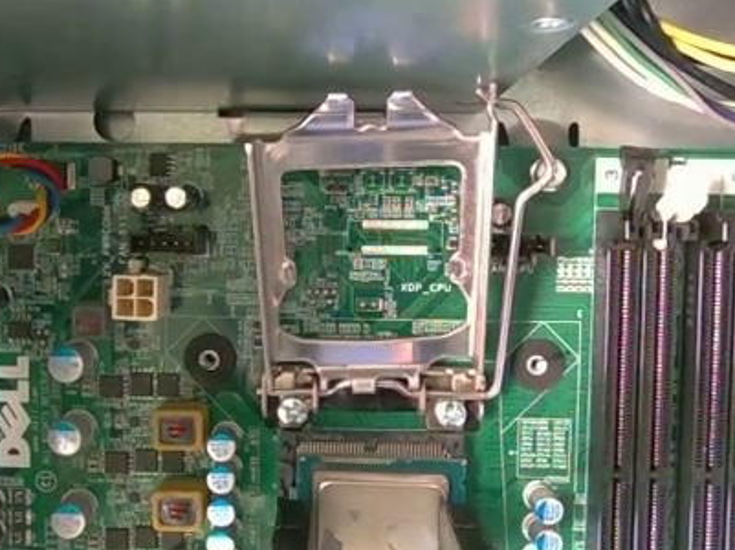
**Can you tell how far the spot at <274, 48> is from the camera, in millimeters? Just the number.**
109

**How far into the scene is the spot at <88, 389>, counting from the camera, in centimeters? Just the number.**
16.5

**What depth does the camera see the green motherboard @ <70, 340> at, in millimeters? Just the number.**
163

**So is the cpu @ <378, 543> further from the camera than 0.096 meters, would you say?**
yes

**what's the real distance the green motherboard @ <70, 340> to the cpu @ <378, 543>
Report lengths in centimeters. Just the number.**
8.3

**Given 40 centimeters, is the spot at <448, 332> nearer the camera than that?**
yes

